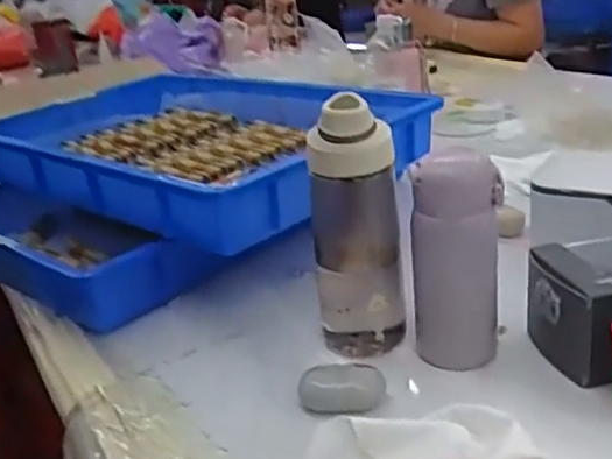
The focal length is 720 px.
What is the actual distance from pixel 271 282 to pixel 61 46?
1680 mm

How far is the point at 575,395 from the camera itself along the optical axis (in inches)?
22.80

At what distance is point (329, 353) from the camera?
0.633m

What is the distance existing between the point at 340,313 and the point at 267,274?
15.8 centimetres

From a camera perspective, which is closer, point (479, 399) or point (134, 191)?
point (479, 399)

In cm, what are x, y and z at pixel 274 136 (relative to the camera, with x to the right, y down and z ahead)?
(-4.2, -12.2, 95.0)

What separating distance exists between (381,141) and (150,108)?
63.8 cm

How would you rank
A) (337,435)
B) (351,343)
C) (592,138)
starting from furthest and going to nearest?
(592,138)
(351,343)
(337,435)

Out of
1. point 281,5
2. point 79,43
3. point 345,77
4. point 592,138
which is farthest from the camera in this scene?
point 79,43

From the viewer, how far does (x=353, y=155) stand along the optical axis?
567mm

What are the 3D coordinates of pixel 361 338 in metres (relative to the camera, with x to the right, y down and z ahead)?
(0.052, 0.101, 0.671)

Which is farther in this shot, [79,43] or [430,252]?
[79,43]

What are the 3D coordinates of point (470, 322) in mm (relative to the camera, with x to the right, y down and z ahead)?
(131, 74, 582)

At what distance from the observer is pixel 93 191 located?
74.9 cm

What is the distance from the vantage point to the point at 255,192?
0.649 m

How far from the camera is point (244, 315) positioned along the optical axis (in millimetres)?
698

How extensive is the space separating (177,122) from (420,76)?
51.1 centimetres

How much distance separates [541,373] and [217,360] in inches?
10.69

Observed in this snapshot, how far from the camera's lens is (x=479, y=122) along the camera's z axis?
1240 millimetres

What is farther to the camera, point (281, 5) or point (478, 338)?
point (281, 5)

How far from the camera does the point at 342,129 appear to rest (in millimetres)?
555

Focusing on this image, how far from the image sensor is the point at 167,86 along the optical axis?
1117mm

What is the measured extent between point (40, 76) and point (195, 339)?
1.705 m
